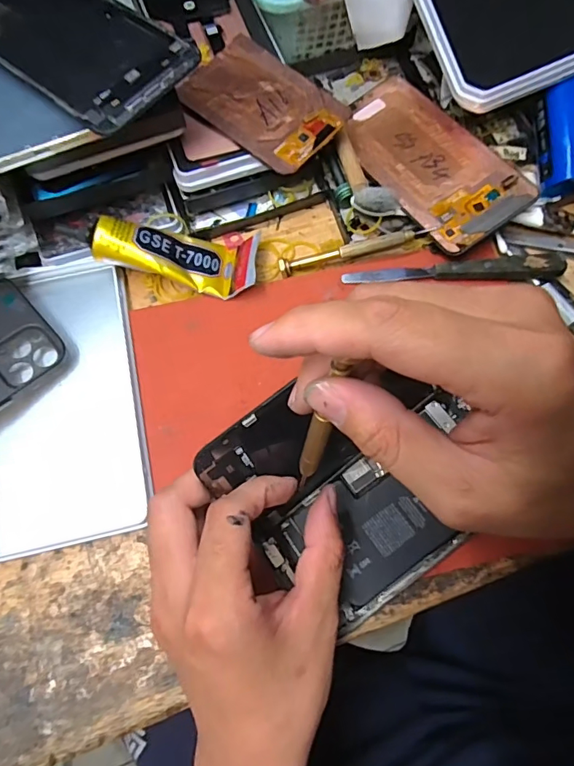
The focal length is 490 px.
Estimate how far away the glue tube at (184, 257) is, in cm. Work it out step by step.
Edge pixels: (90, 248), (255, 269)
Real size across the view ≈ 10.9 cm
Size in the image = √((255 - 90)² + (269 - 248)²) = 166 px
Distance = focal length · real size / size in the image = 490 · 10.9 / 166 = 32.2 cm
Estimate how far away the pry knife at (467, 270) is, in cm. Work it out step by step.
Edge pixels: (340, 278), (567, 265)
Real size across the view ≈ 15.1 cm
Size in the image = √((567 - 340)² + (278 - 265)²) = 227 px
Distance = focal length · real size / size in the image = 490 · 15.1 / 227 = 32.6 cm
